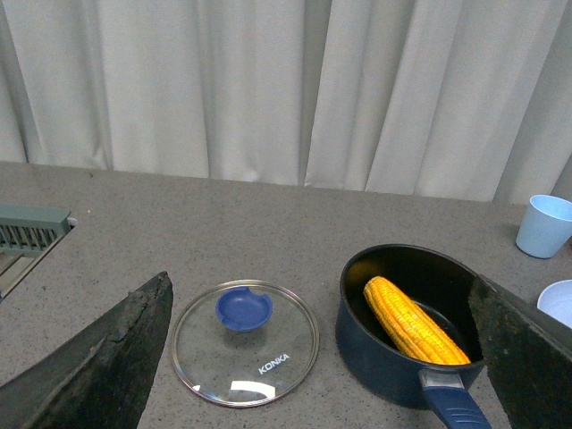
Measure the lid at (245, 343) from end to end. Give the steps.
Actual size ≈ 16.6 cm
Opposite edges: (172, 343), (318, 343)
Size in pixels = 318 - 172 = 146 px
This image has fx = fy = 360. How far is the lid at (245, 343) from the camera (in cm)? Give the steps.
Depth = focal length * actual size / size in pixels = 360 * 16.6 / 146 = 40.9 cm
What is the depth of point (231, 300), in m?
0.394
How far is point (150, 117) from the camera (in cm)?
67.1
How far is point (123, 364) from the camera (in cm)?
7.3
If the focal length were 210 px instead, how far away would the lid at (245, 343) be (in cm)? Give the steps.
Depth = focal length * actual size / size in pixels = 210 * 16.6 / 146 = 23.9 cm
